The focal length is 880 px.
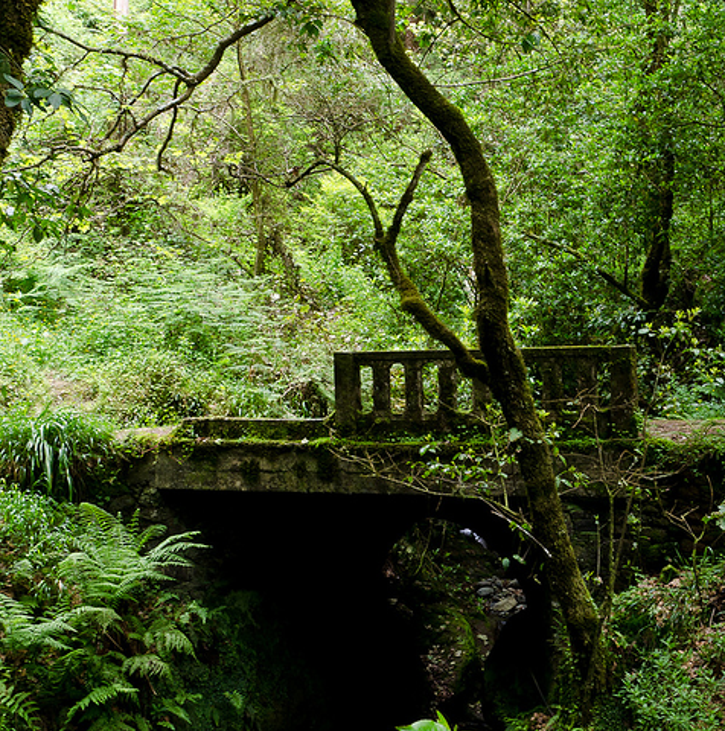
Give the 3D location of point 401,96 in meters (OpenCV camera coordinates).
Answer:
(0.57, -3.97, 12.62)

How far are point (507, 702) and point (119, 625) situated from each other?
11.0 ft

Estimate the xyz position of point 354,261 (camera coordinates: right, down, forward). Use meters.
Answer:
(-0.11, -1.46, 12.06)

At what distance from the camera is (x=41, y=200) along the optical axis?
4226mm

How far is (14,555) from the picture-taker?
6560 millimetres

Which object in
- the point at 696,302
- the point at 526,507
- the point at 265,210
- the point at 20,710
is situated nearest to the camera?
the point at 20,710

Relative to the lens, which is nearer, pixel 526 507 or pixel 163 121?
pixel 526 507

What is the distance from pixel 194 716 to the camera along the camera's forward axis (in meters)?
6.84

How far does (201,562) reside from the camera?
7486 millimetres

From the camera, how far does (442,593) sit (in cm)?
995

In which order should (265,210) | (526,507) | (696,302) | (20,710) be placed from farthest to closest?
(265,210)
(696,302)
(526,507)
(20,710)

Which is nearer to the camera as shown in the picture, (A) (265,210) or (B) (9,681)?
(B) (9,681)

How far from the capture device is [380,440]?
656cm

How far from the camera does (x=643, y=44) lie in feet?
30.4

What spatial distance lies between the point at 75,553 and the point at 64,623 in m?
0.73

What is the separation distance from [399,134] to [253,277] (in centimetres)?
307

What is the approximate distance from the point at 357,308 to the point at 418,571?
3.11 meters

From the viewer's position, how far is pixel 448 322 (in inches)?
393

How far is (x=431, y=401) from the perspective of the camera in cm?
731

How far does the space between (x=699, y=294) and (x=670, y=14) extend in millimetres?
3184

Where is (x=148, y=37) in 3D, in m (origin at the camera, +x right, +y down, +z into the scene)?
(-2.48, -3.80, 9.89)

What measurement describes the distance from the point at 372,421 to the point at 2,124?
4181mm

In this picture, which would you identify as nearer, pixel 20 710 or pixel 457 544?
pixel 20 710
